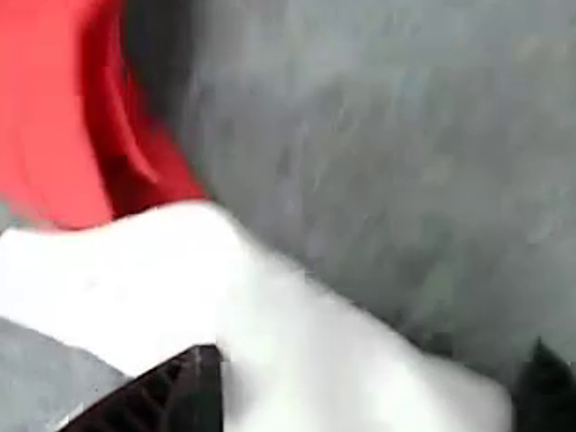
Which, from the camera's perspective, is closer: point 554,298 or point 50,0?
point 50,0

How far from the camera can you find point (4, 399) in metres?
0.167

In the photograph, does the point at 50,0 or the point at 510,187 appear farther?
the point at 510,187

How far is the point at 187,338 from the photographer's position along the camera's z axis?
0.154m

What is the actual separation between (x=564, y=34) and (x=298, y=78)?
0.044 metres

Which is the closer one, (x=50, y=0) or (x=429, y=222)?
(x=50, y=0)

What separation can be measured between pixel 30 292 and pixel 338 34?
72 millimetres

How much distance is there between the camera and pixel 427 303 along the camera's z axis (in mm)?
161

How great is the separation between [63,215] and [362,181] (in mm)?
53

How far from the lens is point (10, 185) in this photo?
14.1 cm

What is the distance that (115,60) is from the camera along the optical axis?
132 mm

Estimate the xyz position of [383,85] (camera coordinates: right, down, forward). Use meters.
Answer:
(0.016, -0.022, 0.143)

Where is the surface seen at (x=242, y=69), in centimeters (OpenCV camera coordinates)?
(-0.8, -2.5, 14.1)

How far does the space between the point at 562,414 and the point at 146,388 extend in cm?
5.8

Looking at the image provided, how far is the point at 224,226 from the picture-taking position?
0.148m

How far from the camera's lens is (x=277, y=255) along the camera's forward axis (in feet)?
0.509

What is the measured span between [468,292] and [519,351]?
1.8 centimetres

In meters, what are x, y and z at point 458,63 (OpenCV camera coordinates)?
(0.029, -0.025, 0.142)

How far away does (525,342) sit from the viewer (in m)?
0.166

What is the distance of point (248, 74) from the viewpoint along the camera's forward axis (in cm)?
14.1
